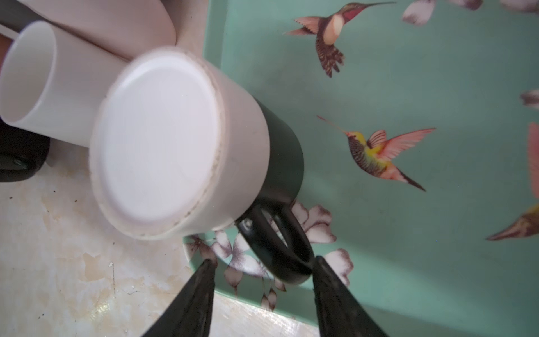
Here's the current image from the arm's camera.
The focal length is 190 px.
Splitting the image down the middle and listing items per half, on which half's list, right or left, does the green tray at (x=444, y=75) appear?
Options: left | right
Answer:
right
If one arm comes in from the left edge of the photo and another from the right, which arm is farther from the green tray at (x=444, y=75), right or left?
Options: right | left
Answer:
left
